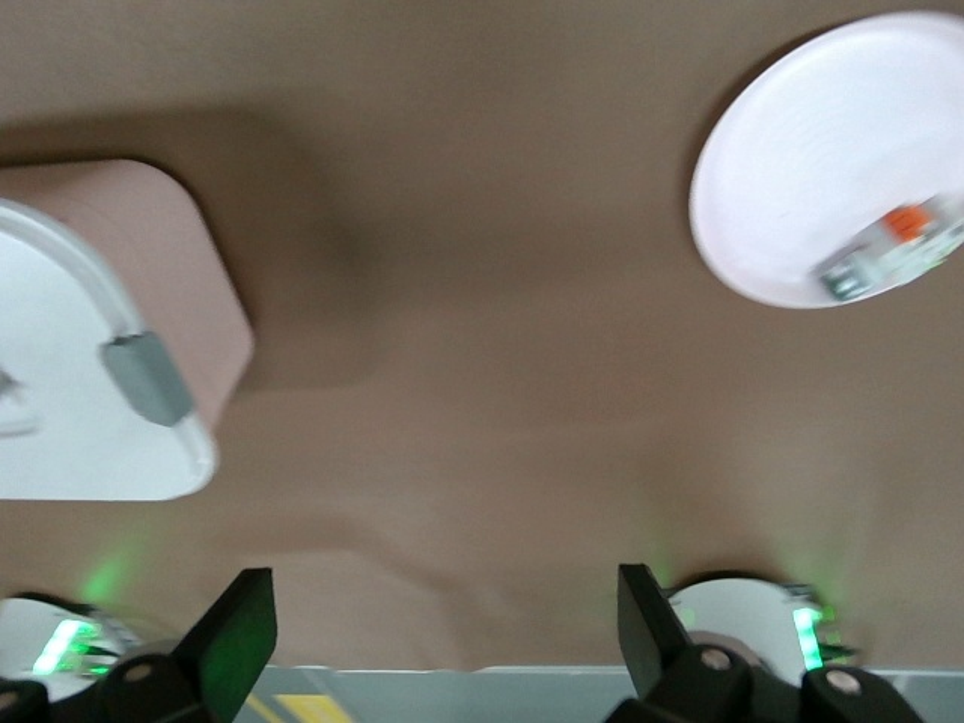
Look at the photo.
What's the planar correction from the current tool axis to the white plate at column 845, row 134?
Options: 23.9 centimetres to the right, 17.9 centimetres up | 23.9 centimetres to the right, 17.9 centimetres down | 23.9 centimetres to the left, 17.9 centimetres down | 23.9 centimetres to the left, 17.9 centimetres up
23.9 centimetres to the right, 17.9 centimetres up
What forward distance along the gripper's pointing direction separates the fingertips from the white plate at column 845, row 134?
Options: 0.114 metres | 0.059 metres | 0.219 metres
0.219 metres
